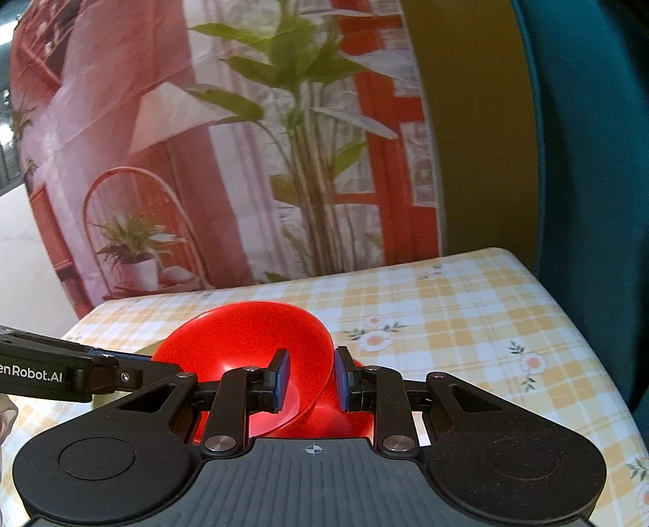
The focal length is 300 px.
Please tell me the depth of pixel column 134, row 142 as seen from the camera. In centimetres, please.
55.6 cm
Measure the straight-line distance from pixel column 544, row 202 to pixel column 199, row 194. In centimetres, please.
72.9 cm
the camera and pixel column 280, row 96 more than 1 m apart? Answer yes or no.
no
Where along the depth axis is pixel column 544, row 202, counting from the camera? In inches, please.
18.5 in
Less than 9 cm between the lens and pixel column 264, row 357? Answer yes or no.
no
